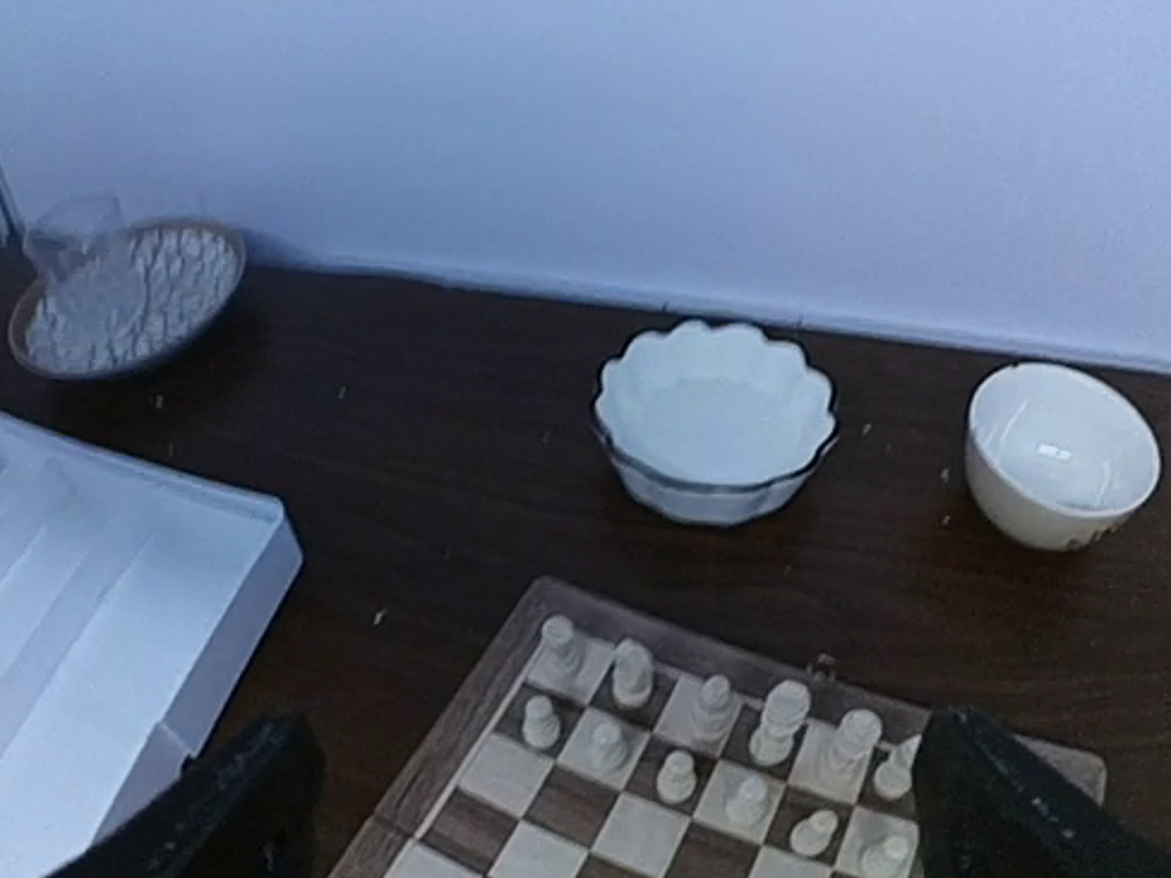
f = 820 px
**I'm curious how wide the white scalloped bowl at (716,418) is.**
134 mm.

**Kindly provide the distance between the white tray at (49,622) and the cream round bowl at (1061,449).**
597 mm.

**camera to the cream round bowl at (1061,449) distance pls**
437 mm.

